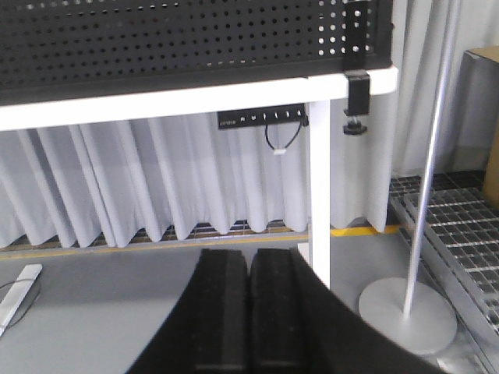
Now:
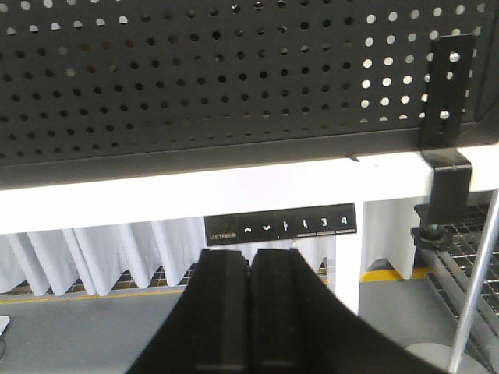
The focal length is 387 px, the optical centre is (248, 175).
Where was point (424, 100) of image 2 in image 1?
[343, 39]
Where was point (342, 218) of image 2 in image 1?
[298, 111]
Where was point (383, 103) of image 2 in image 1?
[320, 41]
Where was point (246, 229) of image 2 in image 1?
[241, 119]
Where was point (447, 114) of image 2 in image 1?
[357, 48]
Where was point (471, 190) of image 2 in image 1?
[371, 93]
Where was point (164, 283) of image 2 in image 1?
[174, 238]
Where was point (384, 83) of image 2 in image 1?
[320, 29]
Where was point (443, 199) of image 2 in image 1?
[355, 98]
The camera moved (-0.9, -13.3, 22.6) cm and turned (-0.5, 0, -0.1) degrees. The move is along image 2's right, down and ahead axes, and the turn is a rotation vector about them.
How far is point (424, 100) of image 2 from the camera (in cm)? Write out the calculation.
Same point in image 1: (343, 39)
Lens distortion: small
Corrected for the turn = (343, 39) rotated by (0.5, 0, 0.1) degrees = (344, 35)
Shift in x = 344 - 424 = -80 px
Pixels from centre = 344 - 248 = 96 px
Depth = (focal length * move right - pixels from centre * move ahead) / shift = (387 * (-0.9) - 96 * 22.6) / (-80) = (-348.3 - 2169.6) / (-80) = -2517.9 / (-80) = 31.5 cm
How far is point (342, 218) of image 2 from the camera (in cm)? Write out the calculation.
Same point in image 1: (298, 111)
Lens distortion: small
Corrected for the turn = (298, 111) rotated by (0.5, 0, 0.1) degrees = (298, 108)
Shift in y = 108 - 218 = -110 px
Pixels from centre = 108 - 175 = -67 px
Depth = (focal length * move down - pixels from centre * move ahead) / shift = (387 * (-13.3) - (-67) * 22.6) / (-110) = (-5147.1 - (-1514.2)) / (-110) = -3632.9 / (-110) = 33.0 cm
